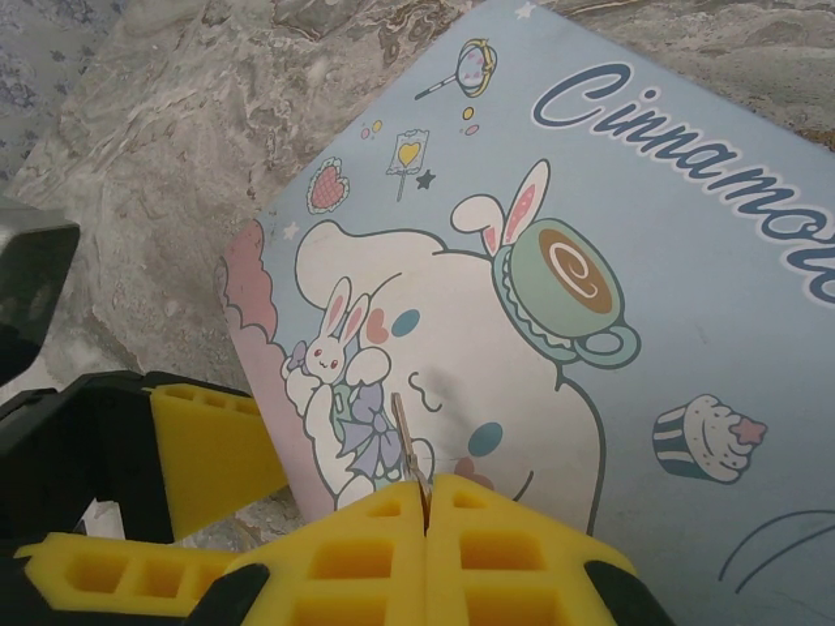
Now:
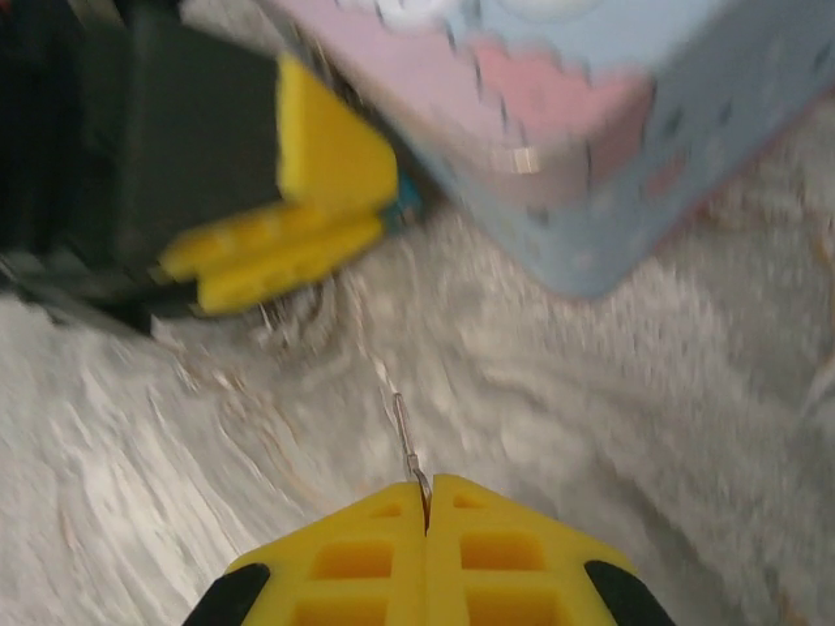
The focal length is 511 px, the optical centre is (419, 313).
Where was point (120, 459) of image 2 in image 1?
out of view
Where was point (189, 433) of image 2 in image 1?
out of view
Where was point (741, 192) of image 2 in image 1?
out of view
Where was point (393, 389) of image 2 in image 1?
out of view
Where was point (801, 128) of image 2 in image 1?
out of view
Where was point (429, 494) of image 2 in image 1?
on the gripper
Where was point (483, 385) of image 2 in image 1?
out of view
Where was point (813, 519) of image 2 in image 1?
out of view
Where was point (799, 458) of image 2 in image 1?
out of view
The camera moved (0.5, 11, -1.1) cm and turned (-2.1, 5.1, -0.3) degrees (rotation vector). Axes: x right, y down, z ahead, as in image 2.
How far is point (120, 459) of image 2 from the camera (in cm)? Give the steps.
In image 1: out of view, so can't triangulate
Depth by eye: about 19.7 cm
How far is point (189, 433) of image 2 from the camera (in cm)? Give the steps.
In image 1: out of view, so can't triangulate
Depth by eye: about 18.8 cm
